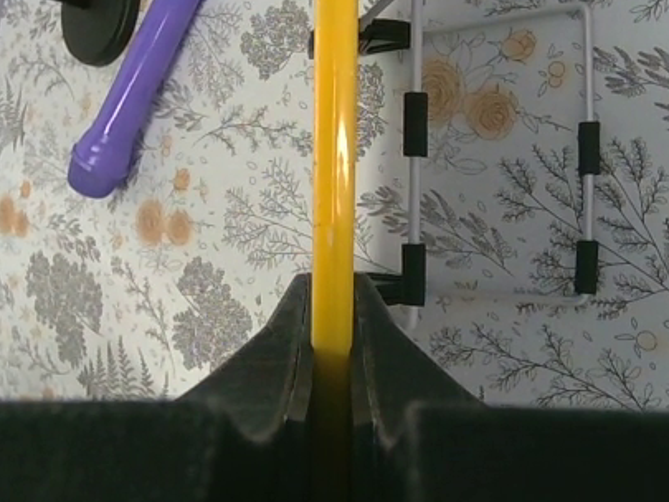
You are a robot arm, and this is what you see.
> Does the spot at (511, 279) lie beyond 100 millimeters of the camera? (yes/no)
yes
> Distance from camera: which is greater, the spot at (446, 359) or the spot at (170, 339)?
spot at (170, 339)
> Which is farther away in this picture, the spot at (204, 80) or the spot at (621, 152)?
spot at (204, 80)
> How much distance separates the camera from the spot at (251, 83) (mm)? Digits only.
471
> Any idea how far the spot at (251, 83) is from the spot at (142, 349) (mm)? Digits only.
249
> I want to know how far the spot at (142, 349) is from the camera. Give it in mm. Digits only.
564
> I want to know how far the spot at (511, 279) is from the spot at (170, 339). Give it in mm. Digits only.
304
